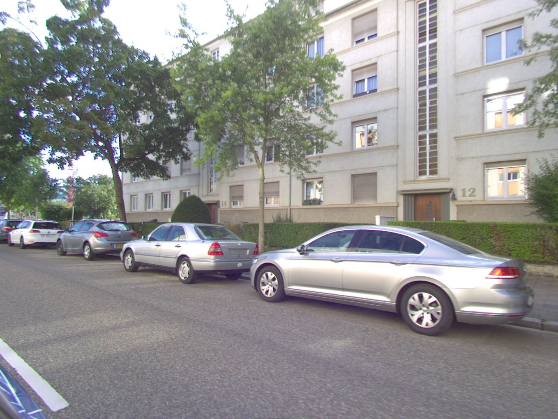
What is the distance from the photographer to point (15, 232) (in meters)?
18.8

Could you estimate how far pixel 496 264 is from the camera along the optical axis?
4.28 meters

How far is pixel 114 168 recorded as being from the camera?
70.6ft

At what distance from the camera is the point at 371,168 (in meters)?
19.3

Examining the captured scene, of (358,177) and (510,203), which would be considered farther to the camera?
(358,177)

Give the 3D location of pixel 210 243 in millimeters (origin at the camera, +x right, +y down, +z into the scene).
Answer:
(-1639, 788, 8312)

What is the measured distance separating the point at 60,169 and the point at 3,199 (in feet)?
70.7

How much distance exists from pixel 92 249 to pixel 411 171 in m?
15.0

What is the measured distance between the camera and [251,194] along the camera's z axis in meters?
25.5

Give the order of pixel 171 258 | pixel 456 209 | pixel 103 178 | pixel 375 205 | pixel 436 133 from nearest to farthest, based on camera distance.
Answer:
pixel 171 258, pixel 456 209, pixel 436 133, pixel 375 205, pixel 103 178

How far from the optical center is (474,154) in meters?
15.9

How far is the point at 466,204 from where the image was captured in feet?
52.7

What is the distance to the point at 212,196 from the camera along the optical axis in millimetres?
29259

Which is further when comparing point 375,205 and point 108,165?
point 108,165

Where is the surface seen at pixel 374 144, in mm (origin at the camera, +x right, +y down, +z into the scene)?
(5452, -3645, 19888)

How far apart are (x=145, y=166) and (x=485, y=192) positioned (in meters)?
21.2

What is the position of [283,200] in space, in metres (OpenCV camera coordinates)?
(0.32, -0.60, 23.43)

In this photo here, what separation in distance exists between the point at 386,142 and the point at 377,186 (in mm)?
2337

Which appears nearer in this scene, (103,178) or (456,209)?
(456,209)

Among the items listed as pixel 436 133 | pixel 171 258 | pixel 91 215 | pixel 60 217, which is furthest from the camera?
pixel 91 215

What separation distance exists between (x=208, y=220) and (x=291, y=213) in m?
5.39

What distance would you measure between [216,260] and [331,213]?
14069 mm

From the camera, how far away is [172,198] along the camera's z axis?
32419 millimetres
